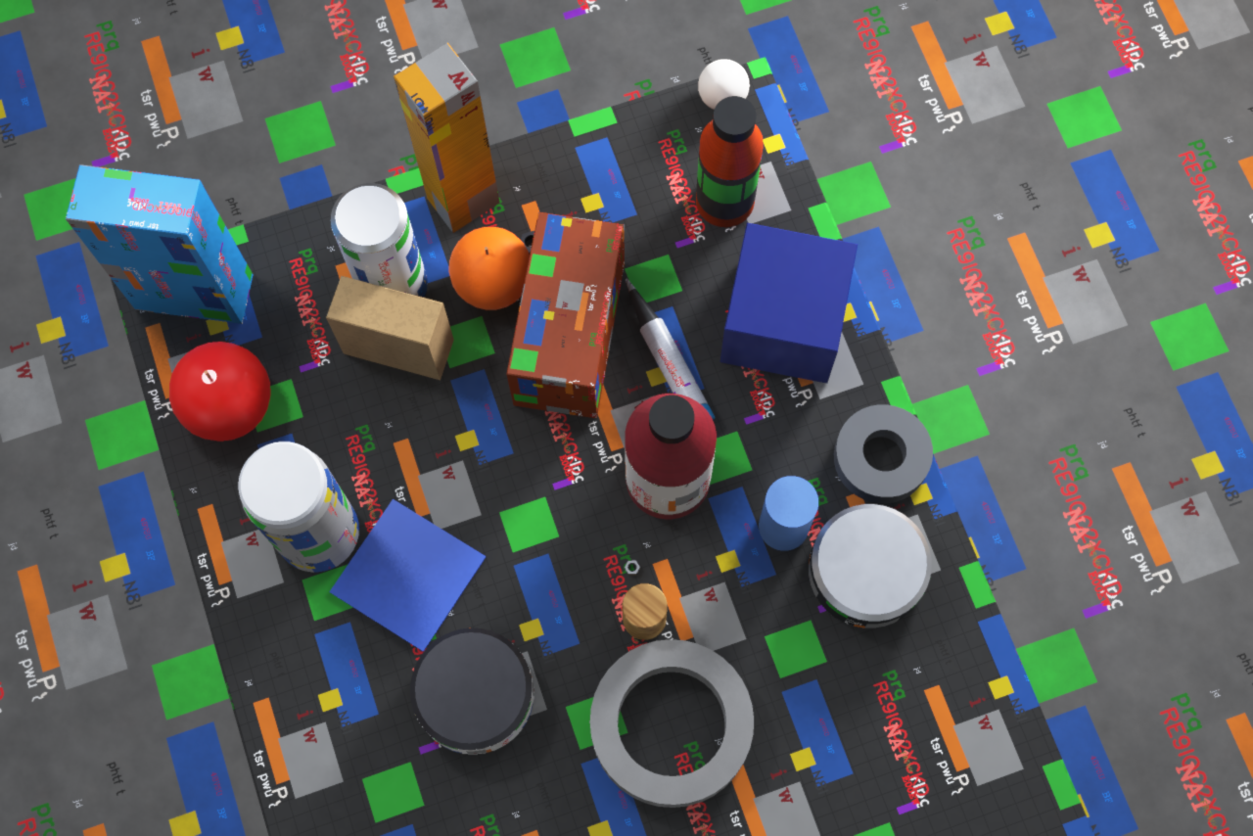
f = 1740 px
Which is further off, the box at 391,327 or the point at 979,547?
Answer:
point at 979,547
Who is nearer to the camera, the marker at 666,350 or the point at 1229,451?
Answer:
marker at 666,350
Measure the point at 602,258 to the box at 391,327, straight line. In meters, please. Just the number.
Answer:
0.16
